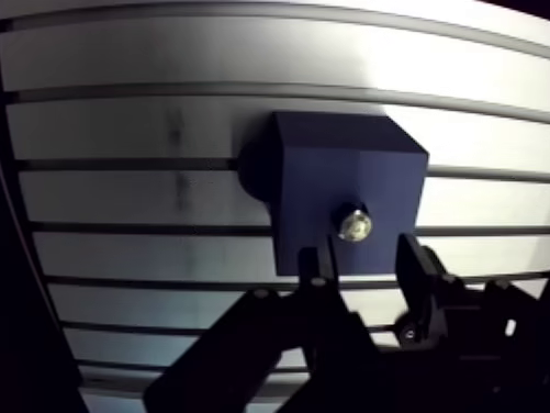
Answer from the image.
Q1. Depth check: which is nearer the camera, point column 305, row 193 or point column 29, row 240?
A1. point column 305, row 193

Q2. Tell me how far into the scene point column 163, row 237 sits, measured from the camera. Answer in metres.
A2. 0.296

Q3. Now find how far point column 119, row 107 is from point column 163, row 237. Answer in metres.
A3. 0.099

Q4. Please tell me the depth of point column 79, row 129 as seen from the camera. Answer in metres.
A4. 0.255

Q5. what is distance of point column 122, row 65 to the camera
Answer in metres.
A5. 0.239

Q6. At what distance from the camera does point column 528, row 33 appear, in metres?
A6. 0.237

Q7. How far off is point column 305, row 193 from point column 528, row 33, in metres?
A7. 0.200

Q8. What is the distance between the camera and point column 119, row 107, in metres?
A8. 0.250

